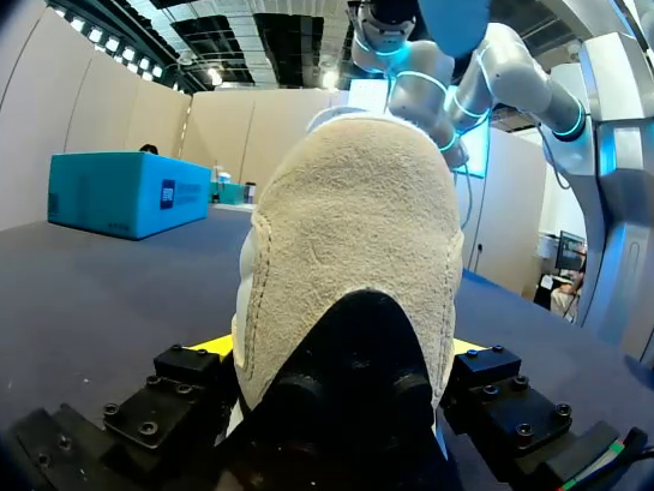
The range from the camera to point (431, 249) is 7 cm.
The distance between the camera and point (159, 257) comes out to 28 cm.
The range from the camera to point (286, 109) is 219 cm.
Comparing point (435, 276) with point (520, 191), the object at greater depth is point (520, 191).
